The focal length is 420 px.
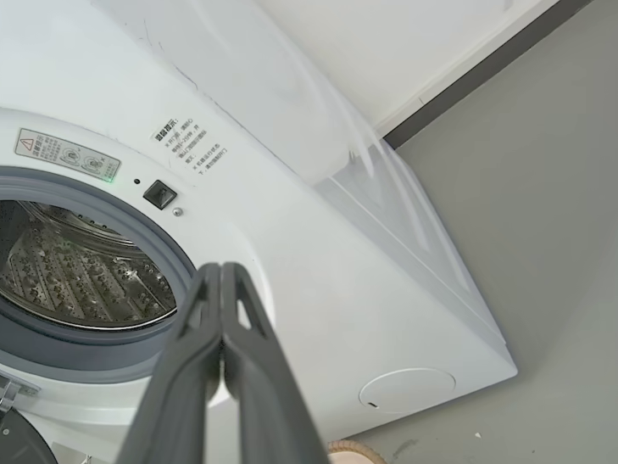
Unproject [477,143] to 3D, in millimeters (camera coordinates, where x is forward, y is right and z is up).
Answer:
(843, 296, 159)

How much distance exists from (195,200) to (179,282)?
0.330ft

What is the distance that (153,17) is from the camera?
28.3 centimetres

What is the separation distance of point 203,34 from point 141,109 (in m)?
0.116

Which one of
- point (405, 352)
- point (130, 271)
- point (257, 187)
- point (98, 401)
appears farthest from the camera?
point (130, 271)

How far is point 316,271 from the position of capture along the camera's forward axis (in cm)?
38.9

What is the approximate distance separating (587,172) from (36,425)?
34.50 inches

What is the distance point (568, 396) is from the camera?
517 mm

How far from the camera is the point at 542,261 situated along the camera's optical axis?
24.85 inches

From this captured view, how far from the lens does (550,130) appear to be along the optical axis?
75.3 cm

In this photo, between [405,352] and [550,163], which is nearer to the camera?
[405,352]

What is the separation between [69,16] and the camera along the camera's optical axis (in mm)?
230

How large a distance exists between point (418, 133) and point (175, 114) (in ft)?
2.562

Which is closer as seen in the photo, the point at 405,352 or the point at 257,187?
the point at 257,187

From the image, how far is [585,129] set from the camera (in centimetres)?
71.0

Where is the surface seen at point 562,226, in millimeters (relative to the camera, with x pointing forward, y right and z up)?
(643, 335, 6)

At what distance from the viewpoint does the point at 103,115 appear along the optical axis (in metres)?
0.270

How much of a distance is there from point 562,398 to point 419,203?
33.0 centimetres

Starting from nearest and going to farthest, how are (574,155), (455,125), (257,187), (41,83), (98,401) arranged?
(41,83)
(257,187)
(98,401)
(574,155)
(455,125)

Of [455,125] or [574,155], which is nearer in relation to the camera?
[574,155]

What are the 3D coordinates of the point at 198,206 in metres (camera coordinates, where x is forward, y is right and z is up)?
(0.350, -0.094, 0.023)

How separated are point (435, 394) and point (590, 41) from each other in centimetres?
64.9

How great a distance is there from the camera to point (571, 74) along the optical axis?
31.10 inches
